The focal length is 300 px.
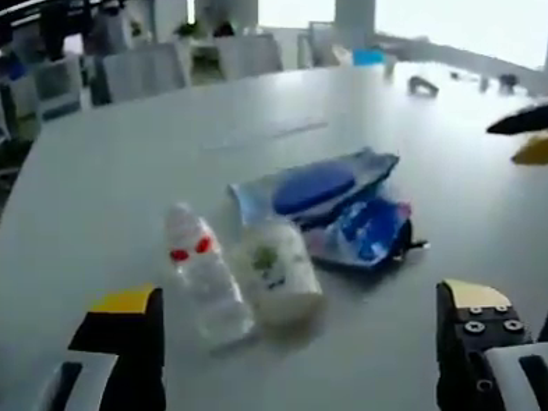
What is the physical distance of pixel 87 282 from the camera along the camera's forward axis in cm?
29.0

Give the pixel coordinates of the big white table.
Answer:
(166, 142)

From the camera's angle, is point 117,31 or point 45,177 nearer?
point 45,177

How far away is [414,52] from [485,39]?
2.341 ft

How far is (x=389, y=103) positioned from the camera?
0.814 meters

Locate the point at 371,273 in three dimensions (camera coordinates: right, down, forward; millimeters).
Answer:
(104, 76, 303)

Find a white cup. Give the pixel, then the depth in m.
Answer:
(278, 269), 0.242 m

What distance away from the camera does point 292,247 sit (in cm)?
26.1

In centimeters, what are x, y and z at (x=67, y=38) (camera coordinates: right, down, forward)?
(-204.8, -150.0, 199.7)

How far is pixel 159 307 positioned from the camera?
103 mm

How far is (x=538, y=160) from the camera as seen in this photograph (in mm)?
183

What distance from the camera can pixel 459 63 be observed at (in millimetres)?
1887

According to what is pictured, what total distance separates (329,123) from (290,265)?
0.505 meters

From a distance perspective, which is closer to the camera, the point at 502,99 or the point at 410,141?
the point at 410,141

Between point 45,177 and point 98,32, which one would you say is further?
point 98,32

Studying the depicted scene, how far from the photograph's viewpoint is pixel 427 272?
11.59 inches

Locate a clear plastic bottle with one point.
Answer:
(202,275)

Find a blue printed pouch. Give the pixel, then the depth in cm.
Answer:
(366,229), 32.4 cm

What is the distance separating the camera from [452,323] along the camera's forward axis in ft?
0.255

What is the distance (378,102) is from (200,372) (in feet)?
2.792

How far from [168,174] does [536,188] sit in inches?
27.08
